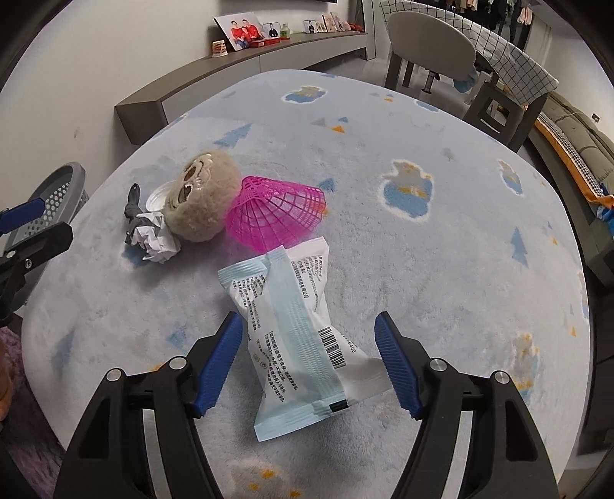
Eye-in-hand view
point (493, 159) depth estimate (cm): 26.6
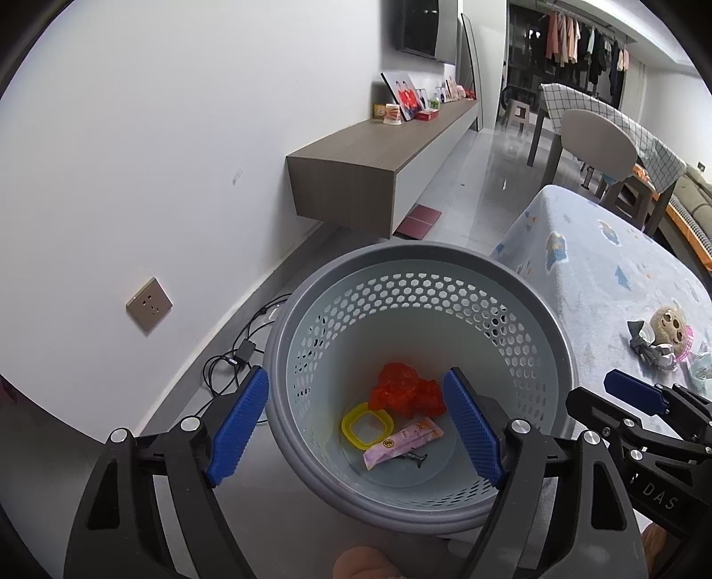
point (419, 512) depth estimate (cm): 12.3
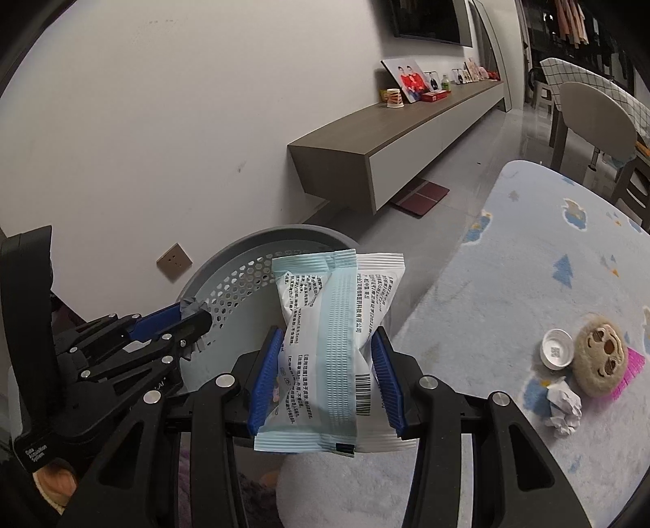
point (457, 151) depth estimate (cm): 125.1
